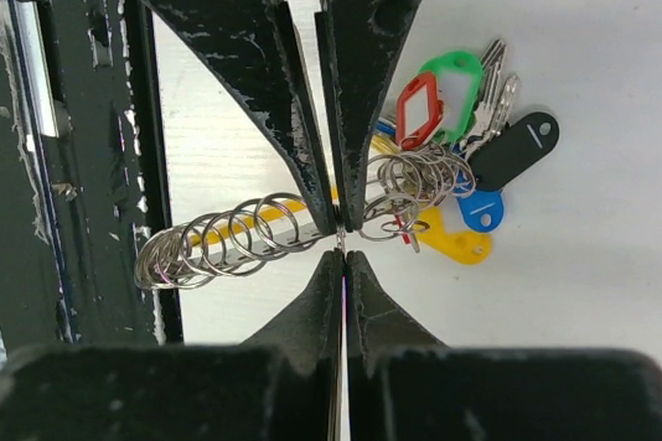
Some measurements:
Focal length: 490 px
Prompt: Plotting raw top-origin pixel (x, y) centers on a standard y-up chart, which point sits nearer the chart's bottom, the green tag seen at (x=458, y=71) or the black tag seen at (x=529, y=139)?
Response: The green tag

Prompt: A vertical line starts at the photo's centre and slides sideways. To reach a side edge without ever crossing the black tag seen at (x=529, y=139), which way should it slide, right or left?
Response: Left

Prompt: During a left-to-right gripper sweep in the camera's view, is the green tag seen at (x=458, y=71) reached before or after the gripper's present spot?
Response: After

